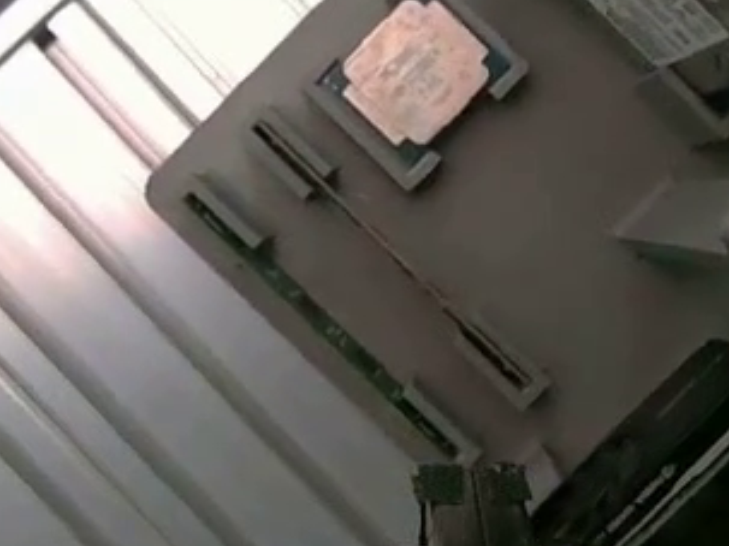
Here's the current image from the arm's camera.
Distance from camera to the point at <107, 66>: does it exceed 80 centimeters?
(A) No
(B) Yes
-> A
Could you estimate how far the point at <619, 169> is from the camera?
(A) 19.3 centimeters
(B) 5.6 centimeters
(C) 35.7 centimeters
(D) 10.4 centimeters
-> C
So how far is the point at <665, 203> from the point at <131, 157>?
(A) 12.8 centimeters
(B) 8.0 centimeters
(C) 20.4 centimeters
-> C
Is the distance from the camera to the point at <701, 90> smaller than the distance from the camera to the point at <3, 330>?
(A) Yes
(B) No
-> A
